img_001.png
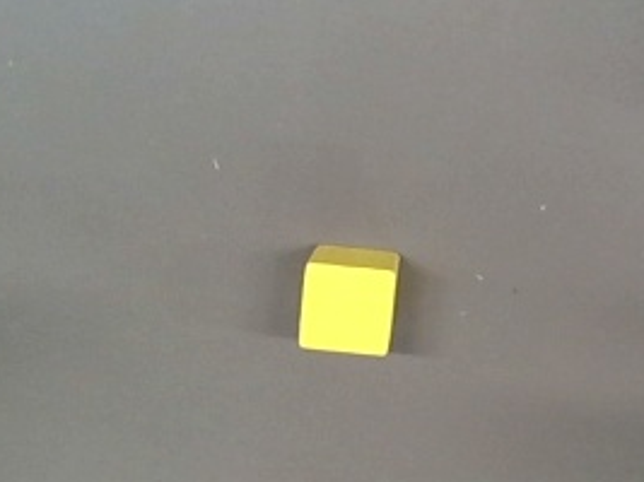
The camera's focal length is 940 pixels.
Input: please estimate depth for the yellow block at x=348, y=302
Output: 51.6 cm
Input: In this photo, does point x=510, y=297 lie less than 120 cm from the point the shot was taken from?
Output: Yep
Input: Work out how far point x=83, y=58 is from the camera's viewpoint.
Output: 55.8 cm
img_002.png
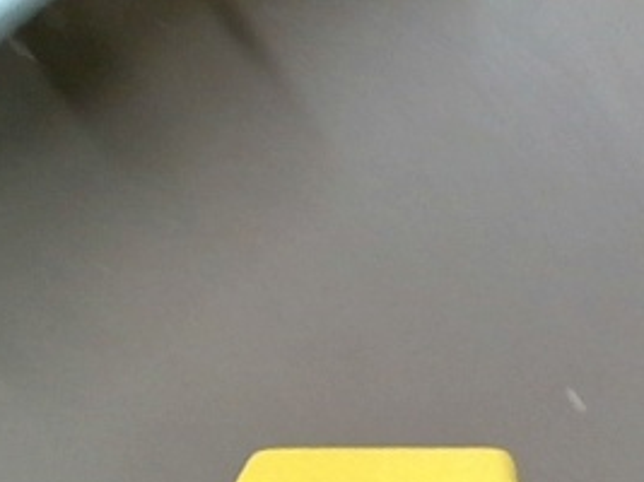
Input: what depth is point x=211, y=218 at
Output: 40.5 cm
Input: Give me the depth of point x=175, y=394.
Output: 40.7 cm
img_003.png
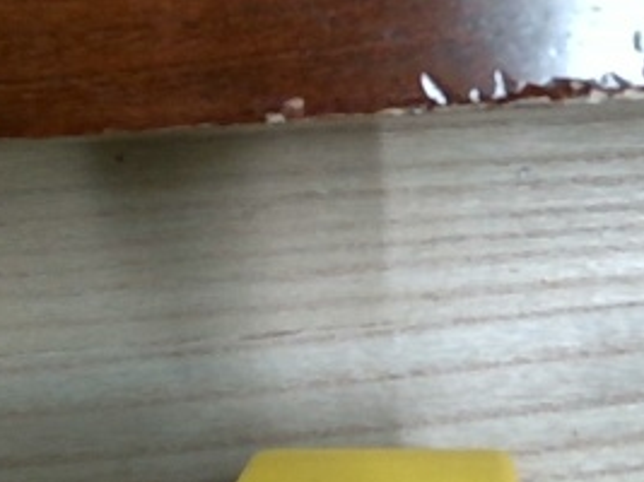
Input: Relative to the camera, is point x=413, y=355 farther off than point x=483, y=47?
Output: Yep
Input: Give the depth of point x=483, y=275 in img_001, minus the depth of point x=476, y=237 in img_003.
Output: 32.1 cm
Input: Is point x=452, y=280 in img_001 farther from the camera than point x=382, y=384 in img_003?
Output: Yep
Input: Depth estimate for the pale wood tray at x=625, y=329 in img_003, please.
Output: 23.3 cm
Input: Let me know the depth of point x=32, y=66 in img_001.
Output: 56.3 cm
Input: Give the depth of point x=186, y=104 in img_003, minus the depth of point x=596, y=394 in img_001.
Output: -41.5 cm
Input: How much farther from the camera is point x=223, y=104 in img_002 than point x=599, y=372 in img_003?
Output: 17.2 cm
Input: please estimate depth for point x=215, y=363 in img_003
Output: 23.5 cm
